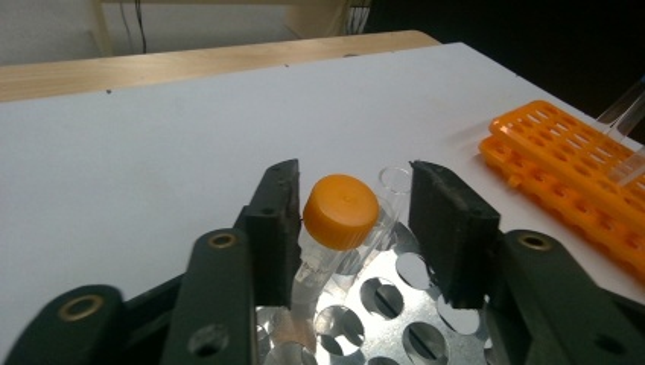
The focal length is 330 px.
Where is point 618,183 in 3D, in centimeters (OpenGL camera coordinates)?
(26.0, -0.1, -28.8)

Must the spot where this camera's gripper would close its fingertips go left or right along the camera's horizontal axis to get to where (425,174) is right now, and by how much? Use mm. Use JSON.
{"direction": "right", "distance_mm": 21}

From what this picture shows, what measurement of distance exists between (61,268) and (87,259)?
13 mm

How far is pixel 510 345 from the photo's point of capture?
0.216ft

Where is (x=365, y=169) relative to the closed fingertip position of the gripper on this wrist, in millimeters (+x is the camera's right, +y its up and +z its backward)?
(31, 14, -198)

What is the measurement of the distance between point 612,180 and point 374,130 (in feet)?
0.719

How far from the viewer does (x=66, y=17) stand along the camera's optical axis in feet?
5.876

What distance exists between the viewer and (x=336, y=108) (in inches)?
14.68

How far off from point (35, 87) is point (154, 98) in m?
0.120

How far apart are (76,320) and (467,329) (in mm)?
133

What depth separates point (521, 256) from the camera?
65mm

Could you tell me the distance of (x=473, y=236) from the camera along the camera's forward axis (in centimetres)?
7.6

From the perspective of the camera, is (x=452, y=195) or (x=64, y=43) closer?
(x=452, y=195)

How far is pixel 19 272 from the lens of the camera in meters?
0.182

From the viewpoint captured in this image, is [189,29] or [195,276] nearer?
[195,276]

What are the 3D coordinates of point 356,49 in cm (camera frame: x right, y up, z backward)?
(5.8, 22.4, -55.5)

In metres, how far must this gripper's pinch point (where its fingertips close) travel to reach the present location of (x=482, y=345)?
0.085

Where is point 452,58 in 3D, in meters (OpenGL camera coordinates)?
(0.221, 0.210, -0.557)

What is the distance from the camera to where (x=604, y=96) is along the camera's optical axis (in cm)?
93.5

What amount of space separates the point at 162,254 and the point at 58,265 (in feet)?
0.179

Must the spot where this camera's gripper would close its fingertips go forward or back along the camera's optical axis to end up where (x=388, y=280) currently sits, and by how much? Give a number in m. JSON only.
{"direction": "forward", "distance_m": 0.032}

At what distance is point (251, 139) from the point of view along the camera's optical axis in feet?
1.002

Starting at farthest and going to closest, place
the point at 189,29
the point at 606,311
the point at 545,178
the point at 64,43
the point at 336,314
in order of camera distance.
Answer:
the point at 189,29 > the point at 64,43 > the point at 545,178 > the point at 336,314 > the point at 606,311

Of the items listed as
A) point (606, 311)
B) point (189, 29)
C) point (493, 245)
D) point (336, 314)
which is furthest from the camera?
point (189, 29)

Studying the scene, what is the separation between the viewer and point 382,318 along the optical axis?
130 millimetres

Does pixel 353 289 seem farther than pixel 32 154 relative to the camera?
No

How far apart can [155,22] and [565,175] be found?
216.3 centimetres
